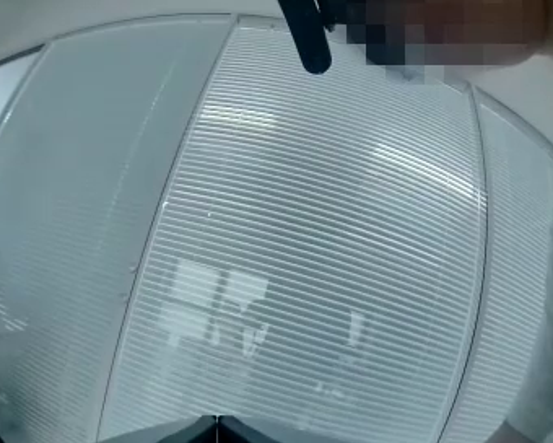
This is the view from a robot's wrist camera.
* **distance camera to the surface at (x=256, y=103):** 914 mm.
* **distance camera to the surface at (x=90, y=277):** 639 mm.
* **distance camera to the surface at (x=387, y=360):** 649 mm.
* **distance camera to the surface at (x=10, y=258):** 628 mm.
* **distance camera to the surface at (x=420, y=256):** 774 mm.
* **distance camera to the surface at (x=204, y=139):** 843 mm.
